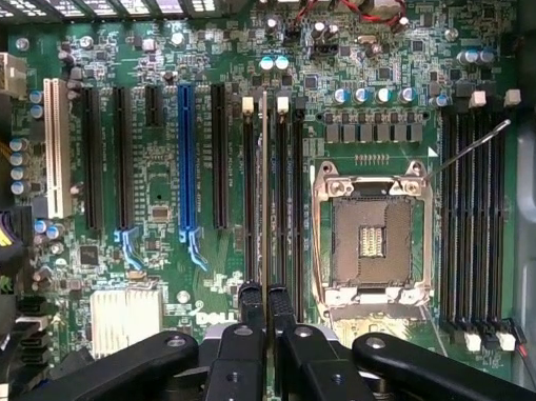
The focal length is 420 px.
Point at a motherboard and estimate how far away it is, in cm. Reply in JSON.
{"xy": [197, 157], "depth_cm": 26.4}
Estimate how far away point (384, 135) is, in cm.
25.4
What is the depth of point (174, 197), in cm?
26.6
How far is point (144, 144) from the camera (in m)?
0.265
